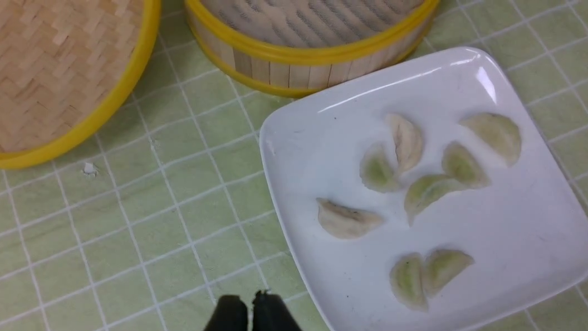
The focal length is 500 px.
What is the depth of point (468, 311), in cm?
41.3
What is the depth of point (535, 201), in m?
0.435
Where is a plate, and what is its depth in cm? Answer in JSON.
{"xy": [517, 223], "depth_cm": 43.1}
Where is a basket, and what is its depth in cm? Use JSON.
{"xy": [299, 59], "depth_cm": 42.6}
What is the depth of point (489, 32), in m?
0.491
